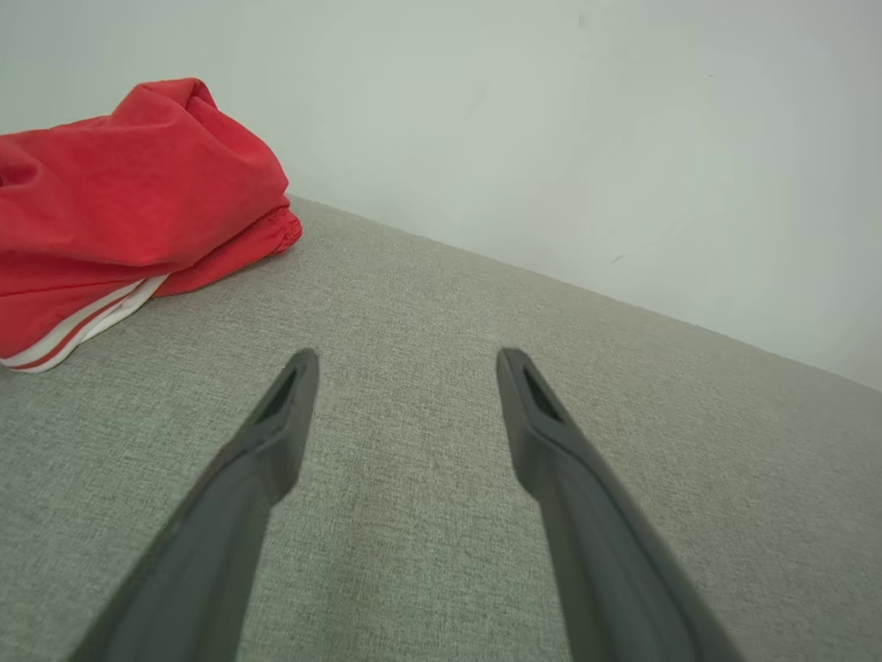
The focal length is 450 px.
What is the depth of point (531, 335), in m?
0.32
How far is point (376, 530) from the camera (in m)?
0.18
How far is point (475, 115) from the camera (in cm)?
53.4
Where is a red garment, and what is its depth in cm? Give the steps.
Pixel: (97, 212)
Opposite edges: (12, 135), (83, 339)
Apparent size = √((83 - 12)² + (339 - 135)²) = 216 px
Physical size ≈ 9.9 cm
Depth = focal length × physical size / apparent size = 450 × 9.9 / 216 = 20.6 cm
